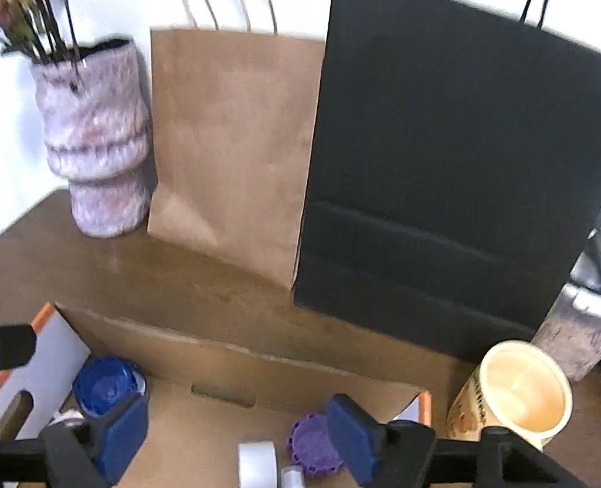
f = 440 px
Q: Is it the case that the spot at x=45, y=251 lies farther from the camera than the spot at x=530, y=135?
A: yep
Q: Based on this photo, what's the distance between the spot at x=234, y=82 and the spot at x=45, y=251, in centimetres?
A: 32.4 centimeters
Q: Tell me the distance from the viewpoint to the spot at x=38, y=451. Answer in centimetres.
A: 7.0 centimeters
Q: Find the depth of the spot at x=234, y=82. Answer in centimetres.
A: 40.4 centimeters
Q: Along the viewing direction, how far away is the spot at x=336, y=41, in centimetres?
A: 31.2 centimeters
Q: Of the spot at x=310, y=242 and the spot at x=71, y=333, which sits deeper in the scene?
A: the spot at x=310, y=242
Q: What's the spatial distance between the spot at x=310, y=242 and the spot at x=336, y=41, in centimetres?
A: 19.0 centimeters
